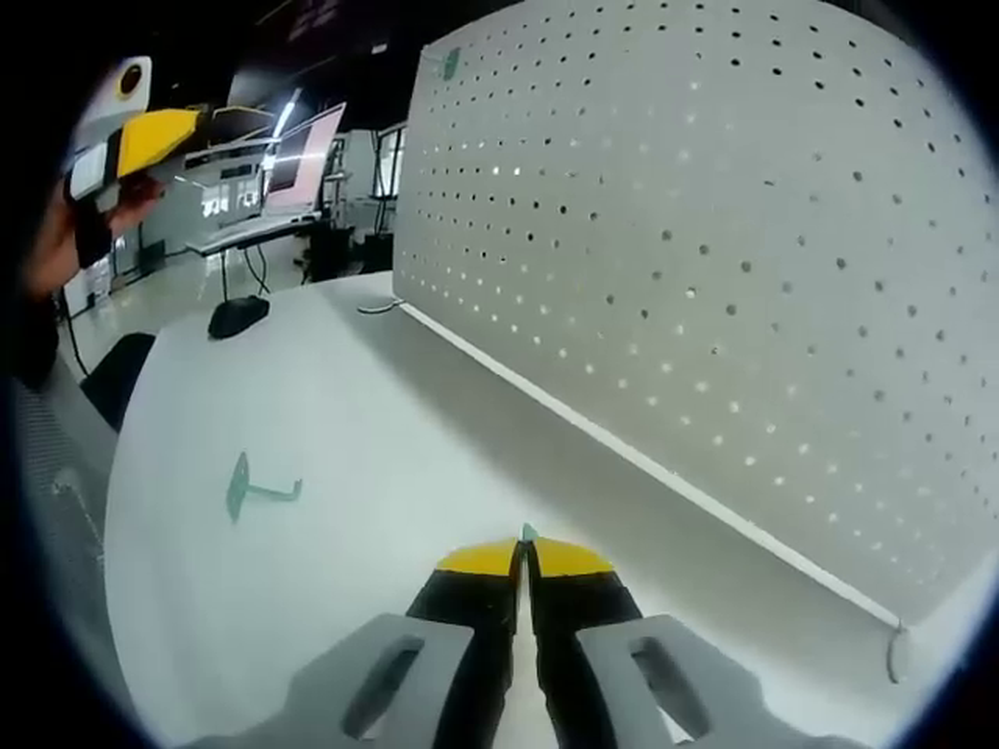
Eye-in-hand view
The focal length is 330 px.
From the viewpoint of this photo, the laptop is 51.0 centimetres away.
